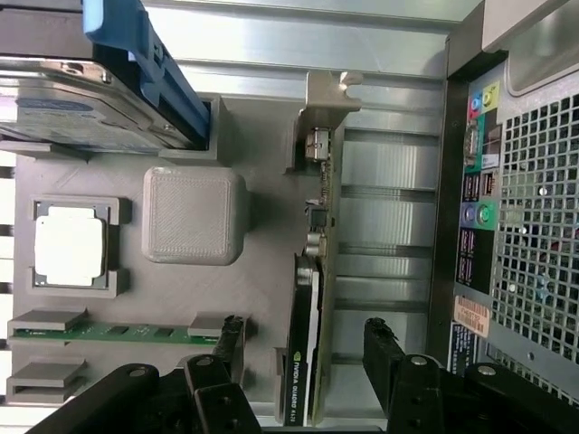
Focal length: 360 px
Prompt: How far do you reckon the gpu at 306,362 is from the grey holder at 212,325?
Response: 83mm

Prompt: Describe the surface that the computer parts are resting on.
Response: The parts sit in grey holders on a flat grey board, with ridged silver metal around it.

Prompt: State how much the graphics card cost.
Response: Can't tell from the photo.

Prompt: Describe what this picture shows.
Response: A black two-fingered gripper is over an NVIDIA Quadro graphics card held upright on a grey board, alongside a processor chip, a green circuit stick, a hard drive with a blue bracket, and a computer case with a perforated metal panel.

